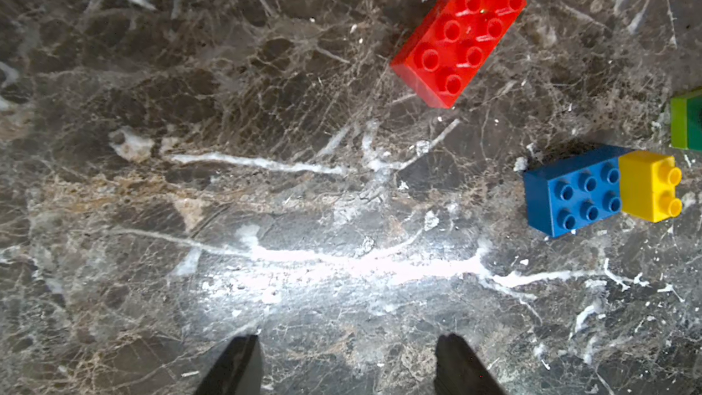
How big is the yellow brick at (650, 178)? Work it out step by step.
Actual size ≈ 3.5 cm
Edges: (650, 152), (650, 221)
Size in the image = 221 − 152 = 69 px
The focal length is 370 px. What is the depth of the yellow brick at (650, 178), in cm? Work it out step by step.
Distance = focal length × actual size ÷ size in the image = 370 × 3.5 ÷ 69 = 18.8 cm
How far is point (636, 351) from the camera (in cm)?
26.6
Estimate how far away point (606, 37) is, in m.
0.222
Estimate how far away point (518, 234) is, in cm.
22.3
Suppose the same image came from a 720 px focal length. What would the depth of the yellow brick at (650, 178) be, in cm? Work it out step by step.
Distance = focal length × actual size ÷ size in the image = 720 × 3.5 ÷ 69 = 36.5 cm
